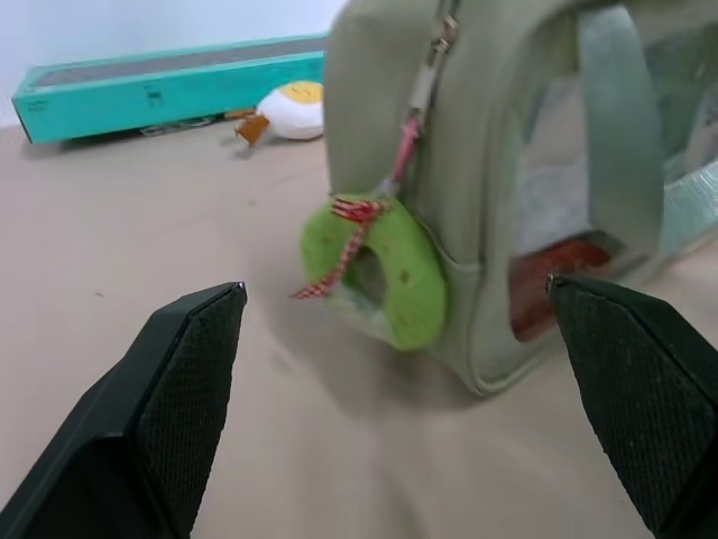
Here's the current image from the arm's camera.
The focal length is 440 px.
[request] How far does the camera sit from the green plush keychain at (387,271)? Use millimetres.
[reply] roughly 162 mm
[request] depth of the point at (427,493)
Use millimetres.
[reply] roughly 155 mm
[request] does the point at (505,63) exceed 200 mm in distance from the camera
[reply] no
